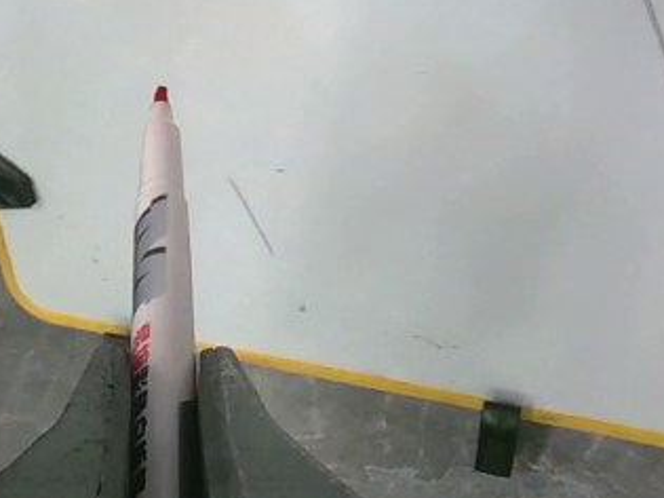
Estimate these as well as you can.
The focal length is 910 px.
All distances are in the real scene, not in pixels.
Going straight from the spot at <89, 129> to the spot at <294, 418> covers 14.6 cm.
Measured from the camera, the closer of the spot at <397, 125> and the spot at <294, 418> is the spot at <397, 125>.
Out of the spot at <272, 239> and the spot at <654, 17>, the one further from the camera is the spot at <272, 239>.
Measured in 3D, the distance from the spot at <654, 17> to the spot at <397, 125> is 7.7 cm.
